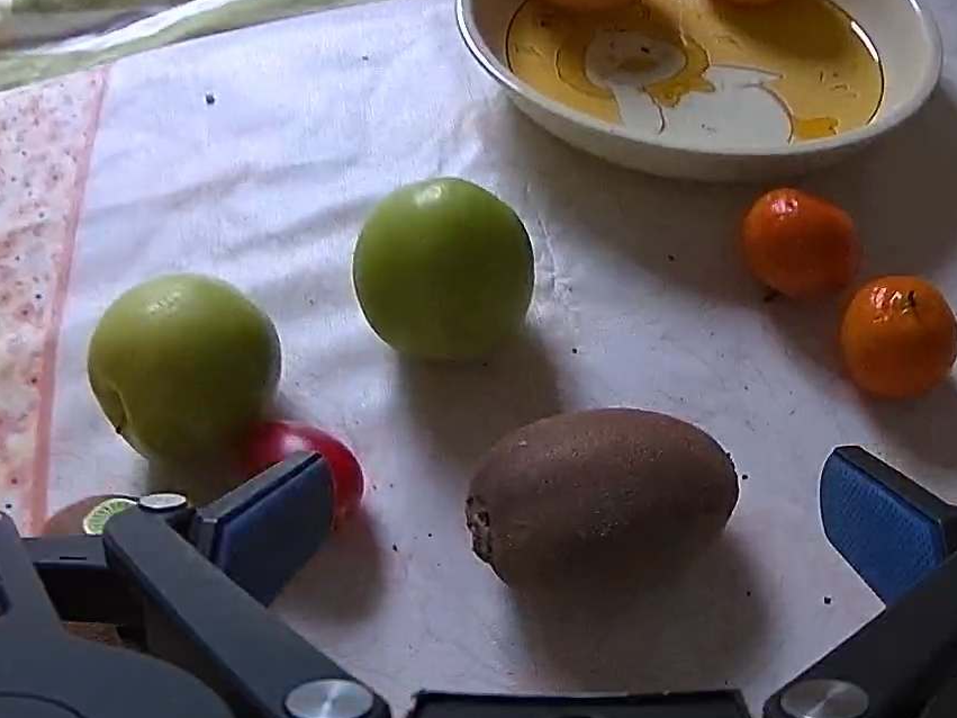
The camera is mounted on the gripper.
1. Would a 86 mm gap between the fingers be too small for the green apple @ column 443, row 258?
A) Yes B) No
B
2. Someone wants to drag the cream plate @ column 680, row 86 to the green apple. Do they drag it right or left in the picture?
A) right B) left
B
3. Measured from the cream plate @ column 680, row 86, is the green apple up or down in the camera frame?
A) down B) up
A
